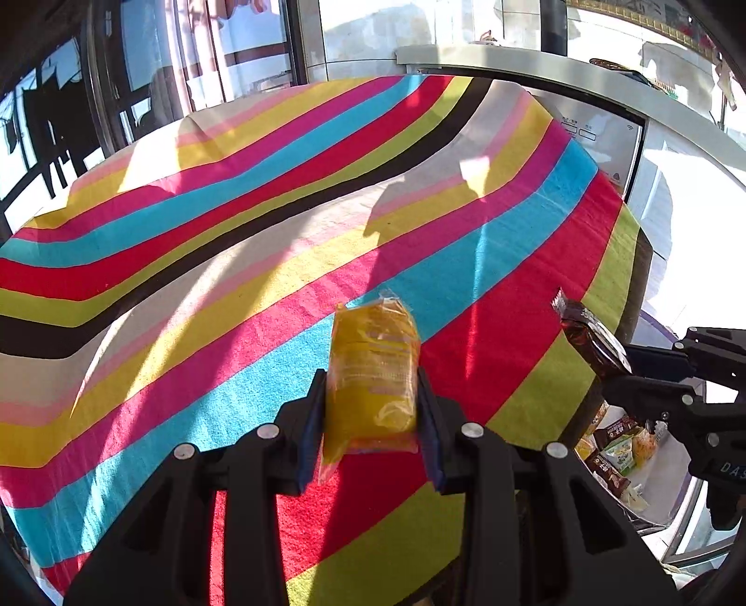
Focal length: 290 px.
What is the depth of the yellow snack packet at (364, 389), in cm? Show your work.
True span ≈ 3.0 cm
Endpoints: (327, 387), (416, 393)
Span in pixels = √((416 - 327)² + (393 - 387)²) = 89 px
Depth = focal length · true span / span in pixels = 290 · 3.0 / 89 = 9.8 cm
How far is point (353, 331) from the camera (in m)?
0.102
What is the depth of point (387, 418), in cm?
8.4
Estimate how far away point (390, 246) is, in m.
0.269
